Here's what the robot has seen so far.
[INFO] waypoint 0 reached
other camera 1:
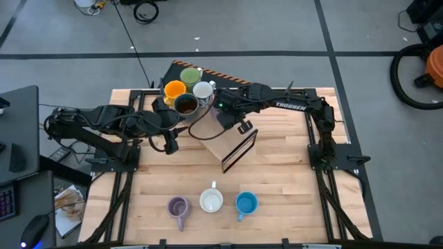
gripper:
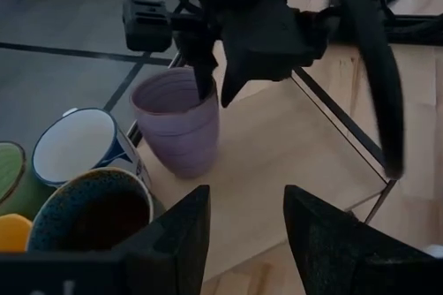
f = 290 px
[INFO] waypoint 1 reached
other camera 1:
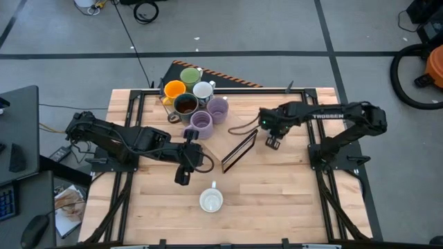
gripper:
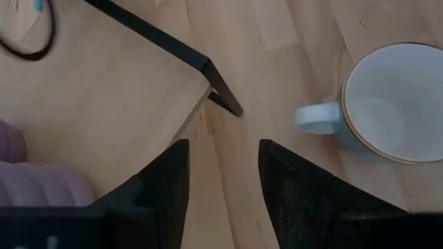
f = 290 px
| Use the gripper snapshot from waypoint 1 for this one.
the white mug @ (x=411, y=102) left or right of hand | right |
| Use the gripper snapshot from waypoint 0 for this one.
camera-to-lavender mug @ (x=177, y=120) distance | 26 centimetres |
